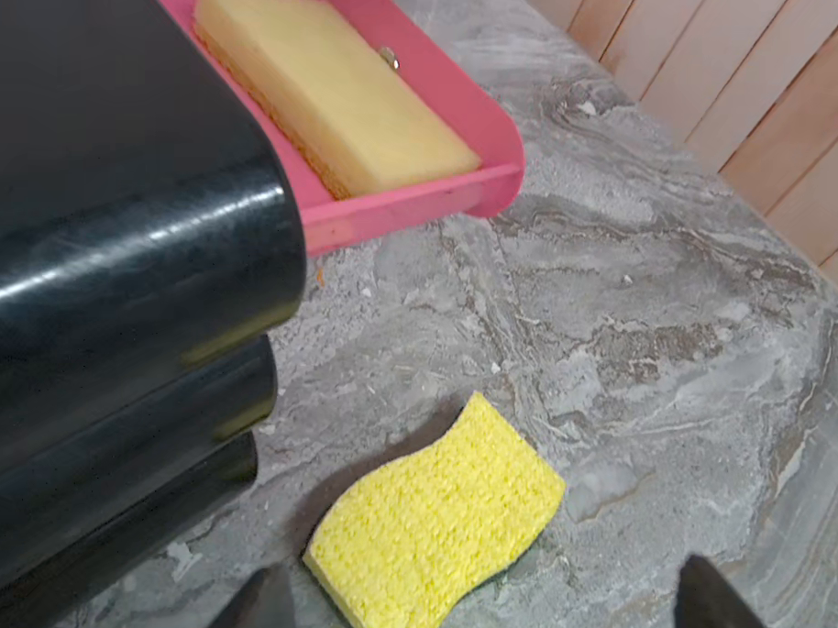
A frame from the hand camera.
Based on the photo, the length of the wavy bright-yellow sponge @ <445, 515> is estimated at 106 millimetres.
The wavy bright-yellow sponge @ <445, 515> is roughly 63 millimetres across.
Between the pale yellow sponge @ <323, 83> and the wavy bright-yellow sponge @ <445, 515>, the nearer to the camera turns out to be the pale yellow sponge.
